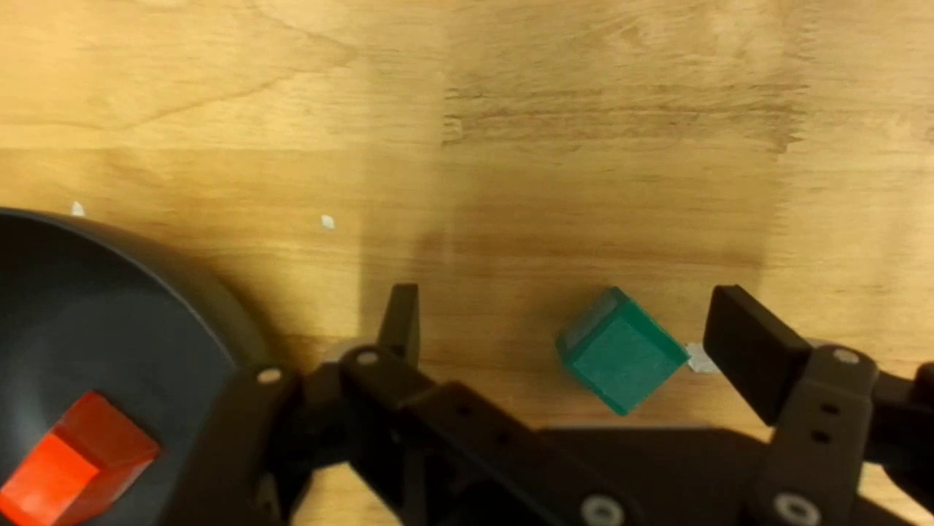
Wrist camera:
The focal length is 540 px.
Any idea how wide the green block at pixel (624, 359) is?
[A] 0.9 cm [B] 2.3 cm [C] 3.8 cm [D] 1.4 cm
C

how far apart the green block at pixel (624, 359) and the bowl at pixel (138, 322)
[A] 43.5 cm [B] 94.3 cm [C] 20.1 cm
C

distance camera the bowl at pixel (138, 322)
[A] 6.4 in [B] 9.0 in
B

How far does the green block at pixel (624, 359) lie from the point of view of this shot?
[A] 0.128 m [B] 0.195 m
B

